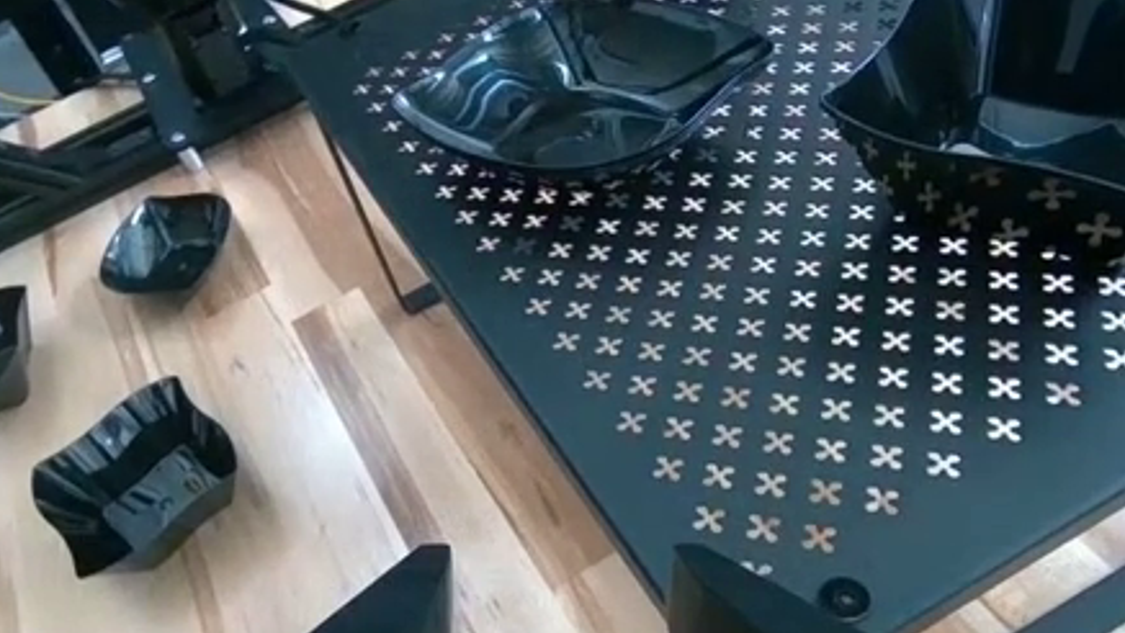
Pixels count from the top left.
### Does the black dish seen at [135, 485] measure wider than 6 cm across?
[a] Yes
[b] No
a

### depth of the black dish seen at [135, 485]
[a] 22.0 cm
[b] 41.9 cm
b

